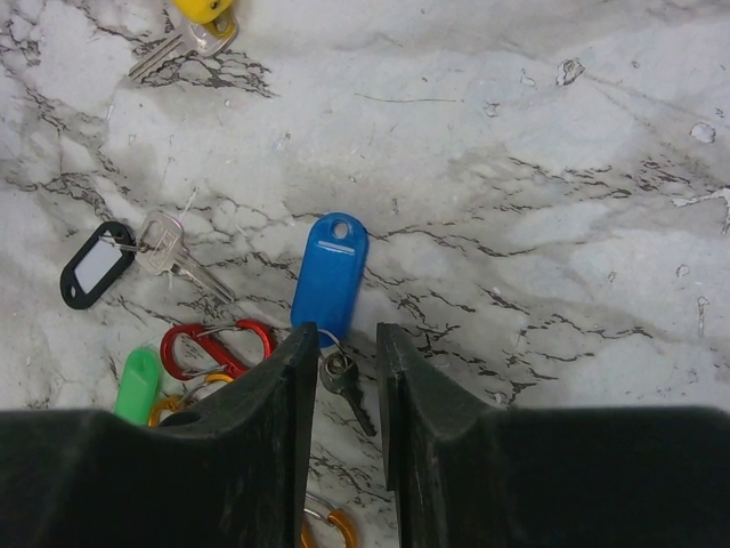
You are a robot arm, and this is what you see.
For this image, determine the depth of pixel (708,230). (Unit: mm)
approx. 127 mm
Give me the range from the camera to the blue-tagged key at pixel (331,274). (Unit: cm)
approx. 15.9 cm
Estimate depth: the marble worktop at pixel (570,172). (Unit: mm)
approx. 138 mm
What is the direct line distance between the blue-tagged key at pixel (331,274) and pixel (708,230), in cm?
approx. 11.6 cm
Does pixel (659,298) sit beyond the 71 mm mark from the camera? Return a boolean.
true
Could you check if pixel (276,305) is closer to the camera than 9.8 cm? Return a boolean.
false
